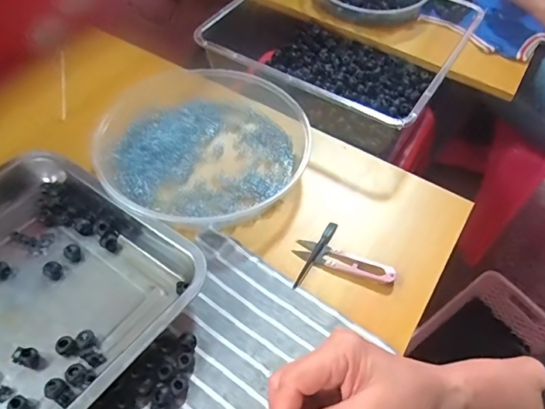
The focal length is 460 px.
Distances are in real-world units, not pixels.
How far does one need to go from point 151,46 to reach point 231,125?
344 mm

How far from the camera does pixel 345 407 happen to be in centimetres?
29.0

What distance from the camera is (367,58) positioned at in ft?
2.323

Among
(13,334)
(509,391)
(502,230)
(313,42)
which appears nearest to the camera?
(509,391)

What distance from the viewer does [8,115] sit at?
0.580 m

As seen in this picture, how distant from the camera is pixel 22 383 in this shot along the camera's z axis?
1.277ft

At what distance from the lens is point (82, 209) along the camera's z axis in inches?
19.15

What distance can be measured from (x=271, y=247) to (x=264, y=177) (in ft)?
0.279

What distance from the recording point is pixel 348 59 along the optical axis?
0.706 meters

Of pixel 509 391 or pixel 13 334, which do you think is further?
pixel 13 334

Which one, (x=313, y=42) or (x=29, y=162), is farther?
(x=313, y=42)

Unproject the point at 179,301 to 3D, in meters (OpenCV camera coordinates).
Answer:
(-0.076, 0.081, 0.390)

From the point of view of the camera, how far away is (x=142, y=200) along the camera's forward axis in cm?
49.2

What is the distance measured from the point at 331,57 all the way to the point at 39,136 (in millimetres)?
425

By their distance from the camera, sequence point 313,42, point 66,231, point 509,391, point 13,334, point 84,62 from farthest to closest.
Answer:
1. point 313,42
2. point 84,62
3. point 66,231
4. point 13,334
5. point 509,391

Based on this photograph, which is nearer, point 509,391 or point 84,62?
point 509,391

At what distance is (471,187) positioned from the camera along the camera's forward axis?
118.3cm

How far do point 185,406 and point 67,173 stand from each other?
0.266 meters

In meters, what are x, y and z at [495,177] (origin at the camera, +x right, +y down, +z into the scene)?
(0.502, -0.060, 1.005)

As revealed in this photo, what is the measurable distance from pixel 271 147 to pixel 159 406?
11.72 inches

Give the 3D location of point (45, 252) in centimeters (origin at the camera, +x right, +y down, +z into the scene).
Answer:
(-21.9, 4.6, 46.5)

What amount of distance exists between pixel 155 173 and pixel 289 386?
300 millimetres

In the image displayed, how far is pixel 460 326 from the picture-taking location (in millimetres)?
1115
